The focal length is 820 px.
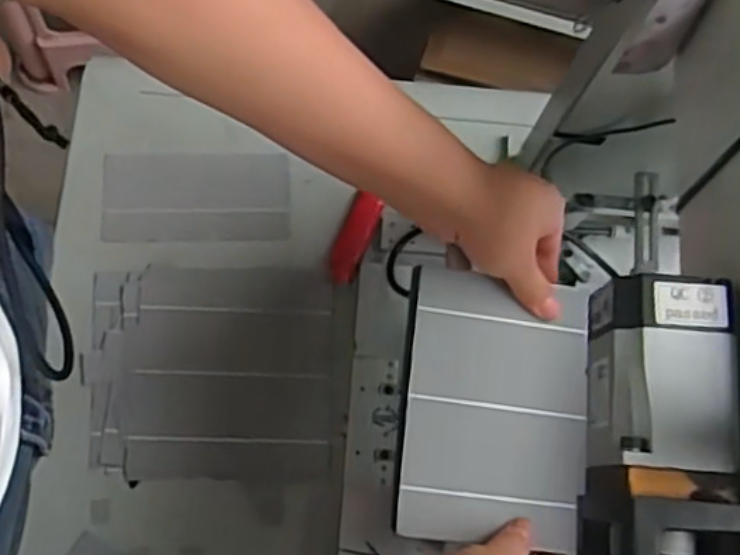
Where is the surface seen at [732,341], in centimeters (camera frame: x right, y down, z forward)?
(12.6, 2.2, 29.1)

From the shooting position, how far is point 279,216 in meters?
0.686

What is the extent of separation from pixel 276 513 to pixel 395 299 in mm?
190

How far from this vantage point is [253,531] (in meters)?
0.630

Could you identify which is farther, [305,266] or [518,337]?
[305,266]

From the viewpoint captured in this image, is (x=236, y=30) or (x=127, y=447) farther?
(x=127, y=447)

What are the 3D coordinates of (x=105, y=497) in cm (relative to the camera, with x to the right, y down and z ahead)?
(-20.4, 17.0, 62.7)

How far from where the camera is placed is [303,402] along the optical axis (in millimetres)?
651

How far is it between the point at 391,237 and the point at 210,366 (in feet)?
0.595

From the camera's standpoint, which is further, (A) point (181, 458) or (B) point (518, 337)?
(A) point (181, 458)

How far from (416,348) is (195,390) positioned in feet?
0.776

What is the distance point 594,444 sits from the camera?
31.4cm

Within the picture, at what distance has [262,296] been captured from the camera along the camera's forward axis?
0.671 meters

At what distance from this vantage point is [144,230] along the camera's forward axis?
68.3 centimetres

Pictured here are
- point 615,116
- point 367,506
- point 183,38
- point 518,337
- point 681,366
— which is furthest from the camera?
point 367,506

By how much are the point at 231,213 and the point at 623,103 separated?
321 mm

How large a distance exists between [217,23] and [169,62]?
1.14 inches

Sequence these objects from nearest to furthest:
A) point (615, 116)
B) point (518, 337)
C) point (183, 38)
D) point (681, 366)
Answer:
point (681, 366) → point (183, 38) → point (518, 337) → point (615, 116)

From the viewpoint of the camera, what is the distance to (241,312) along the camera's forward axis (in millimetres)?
667

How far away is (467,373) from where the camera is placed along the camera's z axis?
0.491 m

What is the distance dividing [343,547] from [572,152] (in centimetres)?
33.9

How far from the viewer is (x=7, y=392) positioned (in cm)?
40.6

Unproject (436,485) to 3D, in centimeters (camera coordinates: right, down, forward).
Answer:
(3.8, 11.9, 47.3)
